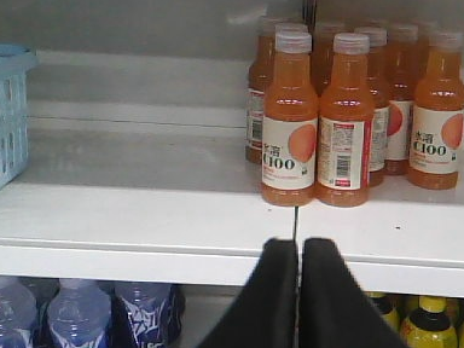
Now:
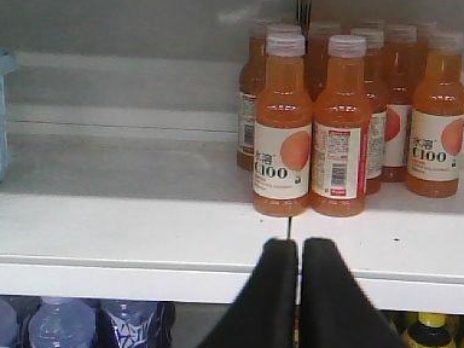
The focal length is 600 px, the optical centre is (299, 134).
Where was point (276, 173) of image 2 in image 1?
[283, 164]
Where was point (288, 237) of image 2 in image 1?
[294, 225]
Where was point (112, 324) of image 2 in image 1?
[127, 310]
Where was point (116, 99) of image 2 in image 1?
[129, 96]
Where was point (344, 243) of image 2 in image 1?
[347, 233]
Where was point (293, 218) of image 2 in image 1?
[299, 207]
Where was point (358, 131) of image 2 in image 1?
[361, 124]
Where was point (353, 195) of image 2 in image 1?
[357, 186]
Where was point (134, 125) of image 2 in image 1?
[147, 120]
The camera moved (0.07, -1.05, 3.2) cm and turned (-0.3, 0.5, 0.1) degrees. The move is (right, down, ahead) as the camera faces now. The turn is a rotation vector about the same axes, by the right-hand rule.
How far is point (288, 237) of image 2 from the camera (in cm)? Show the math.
Match in image 1: (294, 225)
Lens distortion: small
Without the rotation = (294, 225) rotated by (0.3, -0.5, -0.1) degrees = (289, 222)
Shift in y = 222 - 237 = -15 px
Pixels from centre = 222 - 134 = 88 px
Depth = (focal length * move down - pixels from centre * move ahead) / shift = (600 * (-1.05) - 88 * 3.2) / (-15) = (-630 - 281.6) / (-15) = -911.6 / (-15) = 60.8 cm
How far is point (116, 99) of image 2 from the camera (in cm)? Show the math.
Match in image 1: (129, 96)
Lens distortion: small
Without the rotation = (129, 96) rotated by (0.3, -0.5, -0.1) degrees = (123, 93)
Shift in x = 123 - 116 = 7 px, too small to triangulate
Depth: about 86.7 cm
